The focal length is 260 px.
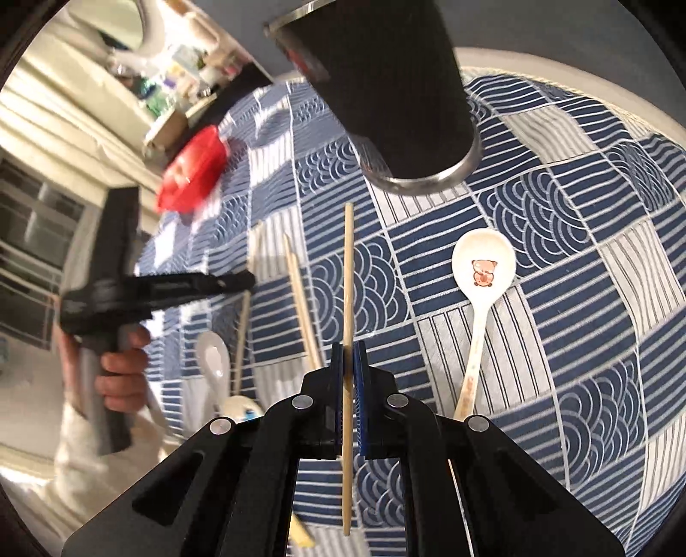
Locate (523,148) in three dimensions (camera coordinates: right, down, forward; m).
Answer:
(0.152, -0.115, 0.160)

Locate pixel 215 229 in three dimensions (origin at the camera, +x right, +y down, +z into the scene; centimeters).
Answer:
(-17.5, -7.6, 32.9)

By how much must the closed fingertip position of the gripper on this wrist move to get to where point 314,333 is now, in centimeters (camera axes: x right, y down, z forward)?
(-2.2, 0.2, 7.4)

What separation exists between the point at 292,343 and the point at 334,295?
2.09 inches

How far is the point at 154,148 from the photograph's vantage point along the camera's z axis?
0.488m

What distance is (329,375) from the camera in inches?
3.89

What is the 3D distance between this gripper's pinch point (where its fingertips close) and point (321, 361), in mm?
70

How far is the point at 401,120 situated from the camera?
0.138 metres

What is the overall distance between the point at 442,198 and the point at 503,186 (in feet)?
0.167

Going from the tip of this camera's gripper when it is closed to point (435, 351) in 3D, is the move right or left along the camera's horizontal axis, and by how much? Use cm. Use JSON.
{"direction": "right", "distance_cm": 5.8}

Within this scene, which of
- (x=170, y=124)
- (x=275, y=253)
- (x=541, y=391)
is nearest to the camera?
(x=541, y=391)

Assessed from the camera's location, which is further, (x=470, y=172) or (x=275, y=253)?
(x=275, y=253)

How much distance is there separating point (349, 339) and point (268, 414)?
0.060 metres

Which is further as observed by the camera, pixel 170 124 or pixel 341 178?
pixel 170 124

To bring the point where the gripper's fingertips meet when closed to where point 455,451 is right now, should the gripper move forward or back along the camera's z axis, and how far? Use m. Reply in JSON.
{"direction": "back", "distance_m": 0.066}

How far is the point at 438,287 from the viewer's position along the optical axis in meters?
0.168

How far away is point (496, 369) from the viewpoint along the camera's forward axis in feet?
0.441

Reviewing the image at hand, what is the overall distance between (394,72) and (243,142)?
0.367 meters

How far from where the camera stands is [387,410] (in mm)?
77

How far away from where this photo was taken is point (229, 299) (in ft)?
0.880

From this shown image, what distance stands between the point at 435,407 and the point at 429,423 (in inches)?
3.62

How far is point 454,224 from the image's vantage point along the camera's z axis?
17.5 centimetres

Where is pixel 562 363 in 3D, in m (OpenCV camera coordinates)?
(0.133, 0.048, 0.113)

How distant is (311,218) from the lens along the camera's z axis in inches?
9.62

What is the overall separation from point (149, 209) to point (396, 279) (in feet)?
3.928

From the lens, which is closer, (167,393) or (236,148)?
(167,393)

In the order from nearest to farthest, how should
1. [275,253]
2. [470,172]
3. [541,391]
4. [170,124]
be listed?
1. [541,391]
2. [470,172]
3. [275,253]
4. [170,124]
